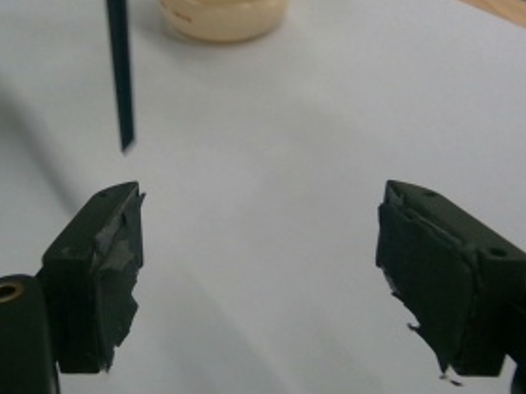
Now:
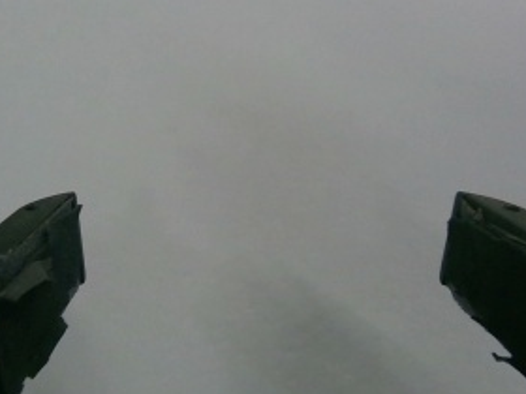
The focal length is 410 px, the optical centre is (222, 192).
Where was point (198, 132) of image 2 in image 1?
[400, 388]
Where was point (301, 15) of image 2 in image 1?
hidden
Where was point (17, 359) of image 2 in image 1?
on the gripper
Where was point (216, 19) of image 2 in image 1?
hidden
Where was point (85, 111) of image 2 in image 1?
[272, 330]
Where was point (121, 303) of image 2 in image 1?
out of view
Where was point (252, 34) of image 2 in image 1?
hidden
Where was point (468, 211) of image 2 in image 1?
on the gripper
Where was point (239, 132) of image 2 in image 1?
out of view
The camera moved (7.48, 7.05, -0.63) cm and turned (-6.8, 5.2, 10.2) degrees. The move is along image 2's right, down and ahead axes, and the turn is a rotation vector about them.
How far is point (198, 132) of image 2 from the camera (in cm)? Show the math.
In image 1: (400, 388)
Lens distortion: small
Without the rotation = (400, 388) rotated by (6.8, -5.2, -10.2) degrees = (376, 297)
Disparity in x = 376 - 198 = 178 px
Pixels from centre = 376 - 222 = 154 px
Depth = (focal length · move right - pixels from centre · move ahead) / disparity = (410 · 7.48 - 154 · (-0.63)) / 178 = (3066.8 - (-97.02)) / 178 = 3163.82 / 178 = 17.8 cm
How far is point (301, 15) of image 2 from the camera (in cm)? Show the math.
In image 1: hidden, so can't triangulate
Depth by eye ≈ 21.7 cm
